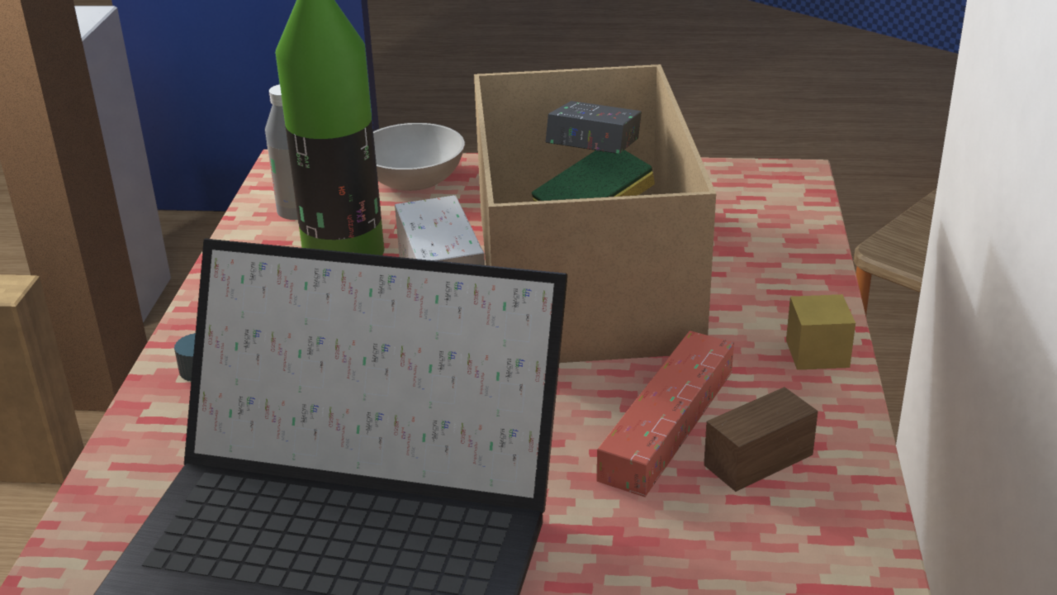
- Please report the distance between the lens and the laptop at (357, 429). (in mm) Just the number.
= 1062
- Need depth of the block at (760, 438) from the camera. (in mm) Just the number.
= 1049
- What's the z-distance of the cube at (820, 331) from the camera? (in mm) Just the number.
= 1185
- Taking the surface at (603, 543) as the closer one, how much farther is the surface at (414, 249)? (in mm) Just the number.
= 235
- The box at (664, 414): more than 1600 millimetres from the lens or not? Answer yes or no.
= no
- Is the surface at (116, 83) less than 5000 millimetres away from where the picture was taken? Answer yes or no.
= yes
